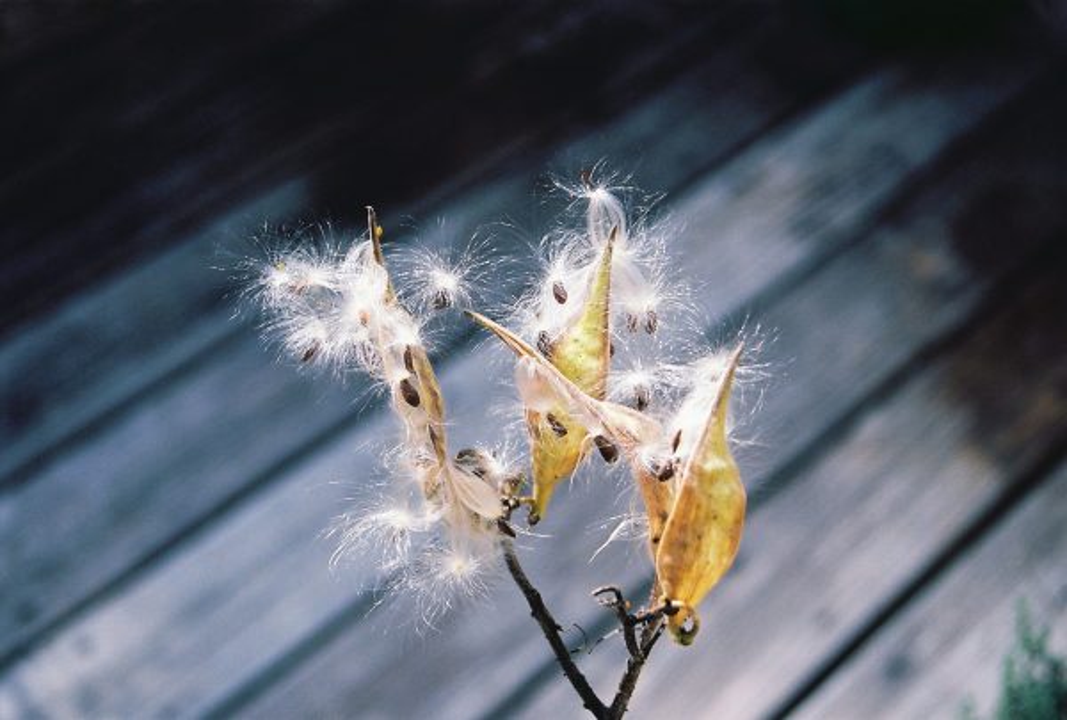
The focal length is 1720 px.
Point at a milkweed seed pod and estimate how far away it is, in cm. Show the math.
Pixel: (703, 518)
Opposite edges: (681, 642), (738, 347)
Size in pixels = sqrt((738 - 681)^2 + (642 - 347)^2) = 300 px
Physical size ≈ 8.2 cm
Distance = focal length * physical size / size in pixels = 1720 * 8.2 / 300 = 47.0 cm
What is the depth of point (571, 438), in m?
0.496
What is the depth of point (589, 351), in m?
0.502
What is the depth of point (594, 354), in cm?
50.2
